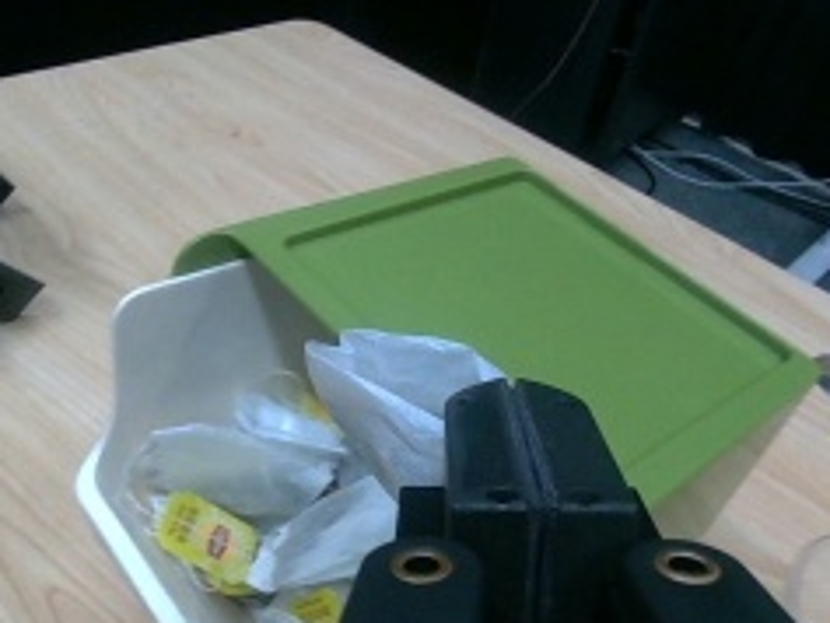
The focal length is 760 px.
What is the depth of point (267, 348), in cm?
25.7
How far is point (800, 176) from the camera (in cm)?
202.2
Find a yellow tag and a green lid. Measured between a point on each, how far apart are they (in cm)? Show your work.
Yellow tag: pixel (204, 533), depth ≈ 25.0 cm
Green lid: pixel (464, 257), depth ≈ 24.0 cm
Offset across the image ≈ 12.3 cm
Depth offset = 25.0 - 24.0 = 1.0 cm
Distance = sqrt(offset across the image^2 + depth offset^2) = sqrt(12.3^2 + 1.0^2) = 12.3 cm
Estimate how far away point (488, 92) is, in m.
1.68
